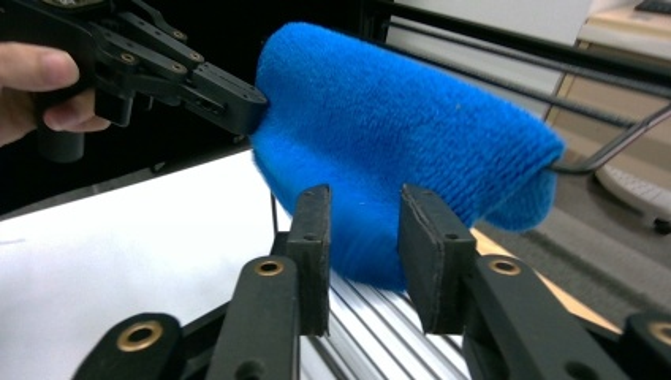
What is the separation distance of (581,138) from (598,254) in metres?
0.43

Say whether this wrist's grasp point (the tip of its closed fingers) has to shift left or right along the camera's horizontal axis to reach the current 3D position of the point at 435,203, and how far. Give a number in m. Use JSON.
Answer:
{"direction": "right", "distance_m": 0.018}

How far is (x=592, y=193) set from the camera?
4.982 feet

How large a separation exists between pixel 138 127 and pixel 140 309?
46.98 inches

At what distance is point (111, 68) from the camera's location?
17.3 centimetres

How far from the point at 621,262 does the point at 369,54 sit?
4.840 ft

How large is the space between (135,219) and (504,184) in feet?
1.52

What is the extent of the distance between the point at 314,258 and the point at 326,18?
5.363 ft

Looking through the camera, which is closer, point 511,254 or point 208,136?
point 511,254

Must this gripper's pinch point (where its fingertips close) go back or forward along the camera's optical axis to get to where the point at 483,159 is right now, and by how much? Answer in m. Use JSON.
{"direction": "forward", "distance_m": 0.022}

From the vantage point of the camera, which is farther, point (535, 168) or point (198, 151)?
point (198, 151)

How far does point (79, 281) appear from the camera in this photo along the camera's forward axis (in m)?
0.37

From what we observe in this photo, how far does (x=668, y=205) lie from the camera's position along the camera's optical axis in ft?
4.27

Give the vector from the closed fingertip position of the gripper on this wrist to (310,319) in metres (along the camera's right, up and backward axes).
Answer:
(-0.014, -0.021, 0.034)

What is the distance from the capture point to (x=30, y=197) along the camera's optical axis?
121.2 cm

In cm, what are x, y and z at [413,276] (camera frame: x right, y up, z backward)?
(2.1, -2.3, -9.1)

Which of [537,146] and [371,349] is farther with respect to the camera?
[371,349]

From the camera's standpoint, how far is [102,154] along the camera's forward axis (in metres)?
1.29

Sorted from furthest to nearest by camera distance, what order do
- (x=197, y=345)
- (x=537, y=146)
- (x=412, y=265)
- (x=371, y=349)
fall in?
(x=371, y=349) → (x=537, y=146) → (x=412, y=265) → (x=197, y=345)

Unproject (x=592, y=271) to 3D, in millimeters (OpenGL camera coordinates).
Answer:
(892, -279, -1174)

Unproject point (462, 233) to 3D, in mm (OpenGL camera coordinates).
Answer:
(28, -9, -75)

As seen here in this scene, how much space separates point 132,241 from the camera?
1.383 feet

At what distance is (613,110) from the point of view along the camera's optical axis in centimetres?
107.8

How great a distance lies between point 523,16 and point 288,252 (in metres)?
1.40

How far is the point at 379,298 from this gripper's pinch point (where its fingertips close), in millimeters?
283

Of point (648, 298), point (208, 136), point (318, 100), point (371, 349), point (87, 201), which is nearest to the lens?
point (318, 100)

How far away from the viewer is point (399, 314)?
357mm
